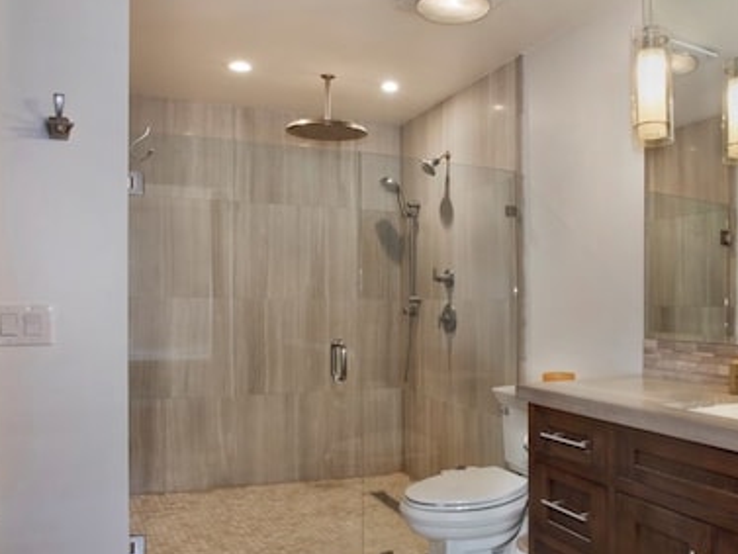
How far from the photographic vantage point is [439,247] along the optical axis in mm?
3652

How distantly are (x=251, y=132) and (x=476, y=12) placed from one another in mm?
2192

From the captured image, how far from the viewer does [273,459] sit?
155 inches

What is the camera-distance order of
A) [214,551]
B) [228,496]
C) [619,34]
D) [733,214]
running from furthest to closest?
[228,496] > [214,551] > [619,34] > [733,214]

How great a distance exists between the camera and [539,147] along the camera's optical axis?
3144 millimetres

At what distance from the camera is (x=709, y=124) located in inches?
88.3

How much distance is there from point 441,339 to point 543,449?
155 cm

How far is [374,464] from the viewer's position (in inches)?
138

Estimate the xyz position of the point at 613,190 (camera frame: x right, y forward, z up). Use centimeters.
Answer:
(101, 265, 36)

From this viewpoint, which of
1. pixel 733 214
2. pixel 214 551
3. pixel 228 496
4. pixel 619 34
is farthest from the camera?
pixel 228 496

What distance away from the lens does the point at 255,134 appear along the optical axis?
14.9 ft

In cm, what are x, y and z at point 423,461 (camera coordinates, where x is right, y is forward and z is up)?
(31, 364, -102)

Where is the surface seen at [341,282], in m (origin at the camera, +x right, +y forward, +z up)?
(-0.14, 3.67, -0.03)

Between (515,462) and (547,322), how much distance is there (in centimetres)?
73

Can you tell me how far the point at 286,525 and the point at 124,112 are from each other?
7.00 feet

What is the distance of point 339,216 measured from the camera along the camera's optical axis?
3795 mm

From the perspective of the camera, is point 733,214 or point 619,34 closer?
point 733,214

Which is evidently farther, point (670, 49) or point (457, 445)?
point (457, 445)

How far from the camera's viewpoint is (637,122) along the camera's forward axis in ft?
7.58

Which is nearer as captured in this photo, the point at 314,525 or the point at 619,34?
the point at 619,34

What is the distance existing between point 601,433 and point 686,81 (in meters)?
1.35

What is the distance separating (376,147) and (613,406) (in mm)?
3365

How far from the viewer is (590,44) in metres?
2.80
